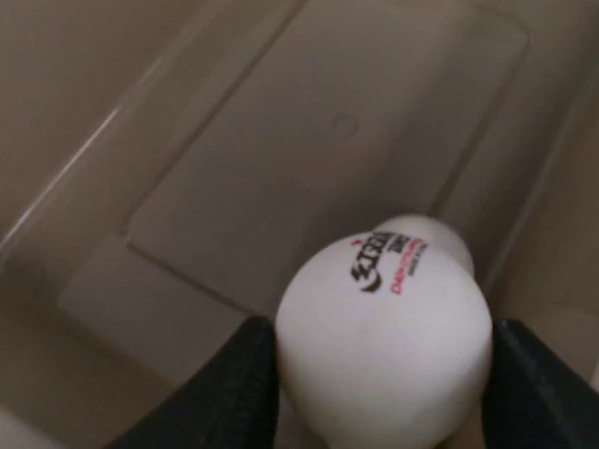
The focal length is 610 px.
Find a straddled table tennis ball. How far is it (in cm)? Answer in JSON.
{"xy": [382, 320], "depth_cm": 10.2}
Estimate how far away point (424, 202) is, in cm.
25.2
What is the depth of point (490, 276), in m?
0.237
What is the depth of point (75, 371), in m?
0.190
